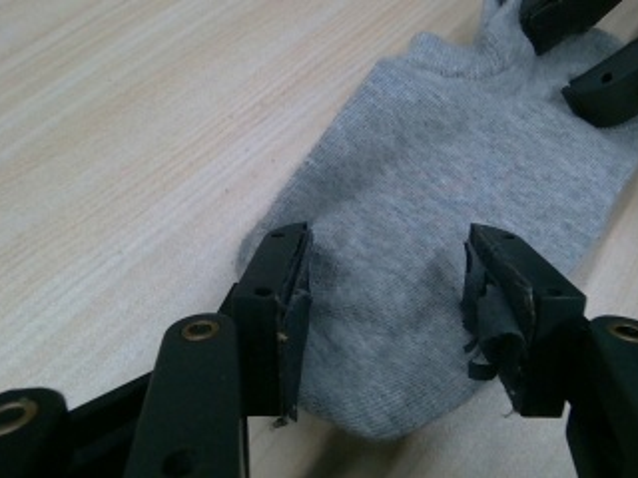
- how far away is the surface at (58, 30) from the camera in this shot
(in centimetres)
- I'd say 16 cm.
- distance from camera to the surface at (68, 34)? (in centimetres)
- Estimated at 16 cm.
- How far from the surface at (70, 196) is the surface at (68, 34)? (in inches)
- Roughly 3 in in a straight line.
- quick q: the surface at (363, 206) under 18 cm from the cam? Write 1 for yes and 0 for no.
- 1
